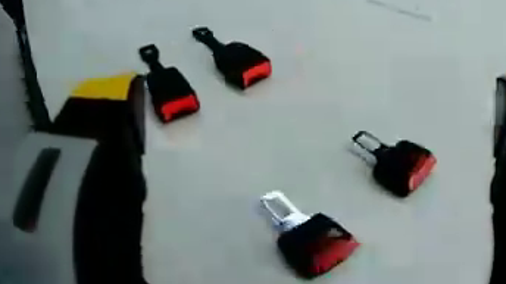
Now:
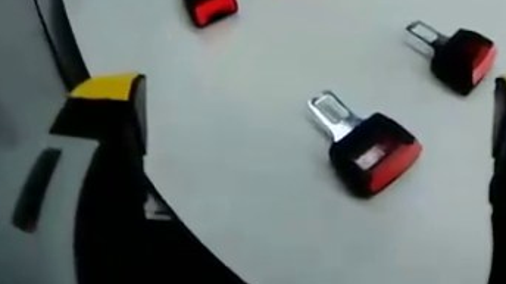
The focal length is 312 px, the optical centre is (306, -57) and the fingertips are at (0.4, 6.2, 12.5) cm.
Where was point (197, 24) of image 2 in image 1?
[162, 119]
